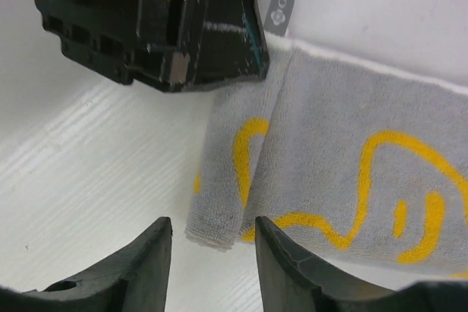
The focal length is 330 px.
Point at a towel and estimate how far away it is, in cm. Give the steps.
Position in the image: (362, 151)
Edges: (342, 259), (384, 65)
Span in the image = √((384 − 342)² + (259 − 65)²) = 198 px
Actual span ≈ 12.7 cm
Distance from the camera = focal length × actual span ÷ span in the image = 330 × 12.7 ÷ 198 = 21.2 cm
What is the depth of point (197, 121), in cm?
20.1
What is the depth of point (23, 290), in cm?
21.3
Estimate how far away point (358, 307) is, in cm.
4.3
